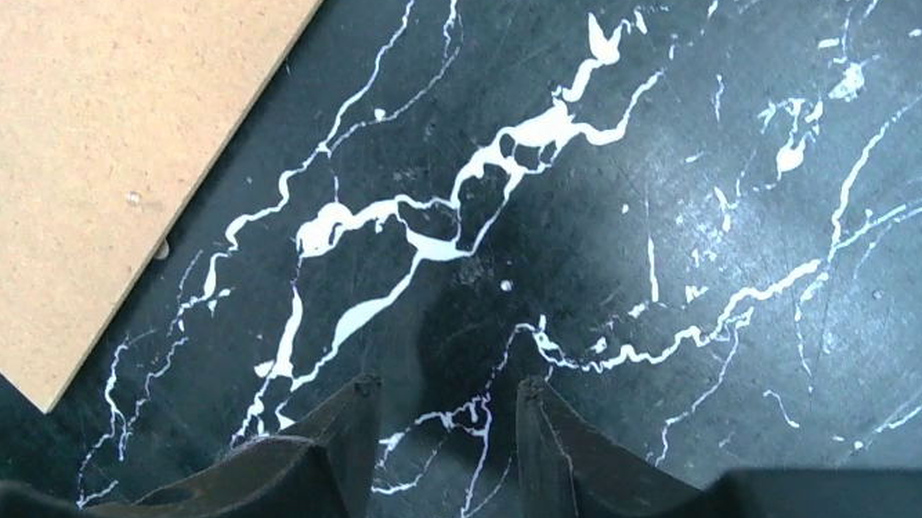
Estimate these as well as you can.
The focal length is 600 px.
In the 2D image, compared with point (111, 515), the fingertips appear higher.
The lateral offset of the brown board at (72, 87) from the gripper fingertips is 11.8 cm to the left.
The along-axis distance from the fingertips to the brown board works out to 9.6 cm.
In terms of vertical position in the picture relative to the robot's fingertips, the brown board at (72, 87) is further up.
